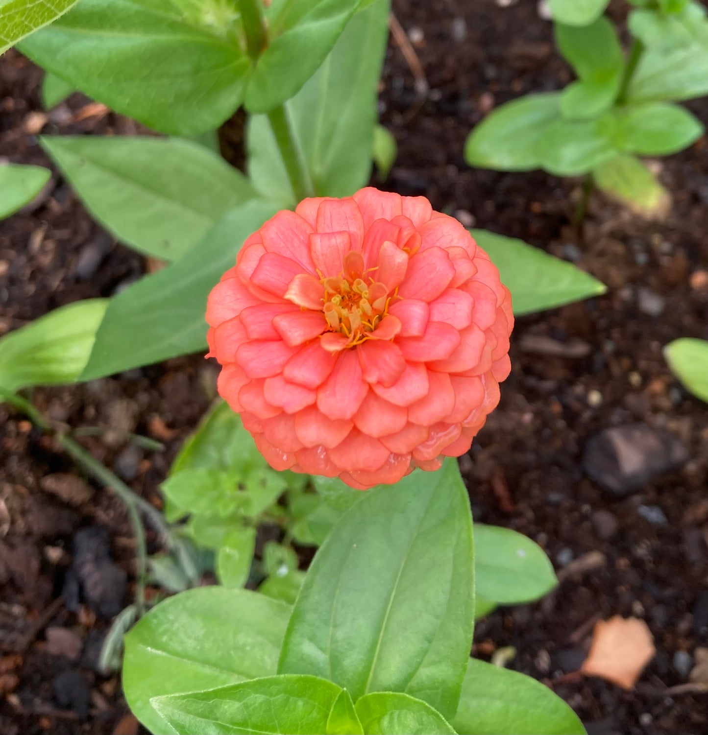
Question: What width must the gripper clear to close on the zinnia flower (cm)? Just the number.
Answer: 5.7

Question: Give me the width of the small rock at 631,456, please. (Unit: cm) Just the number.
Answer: 2.0

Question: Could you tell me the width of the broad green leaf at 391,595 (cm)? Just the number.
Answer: 3.6

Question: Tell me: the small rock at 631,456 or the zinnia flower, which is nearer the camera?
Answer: zinnia flower

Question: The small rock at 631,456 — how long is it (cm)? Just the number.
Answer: 3.2

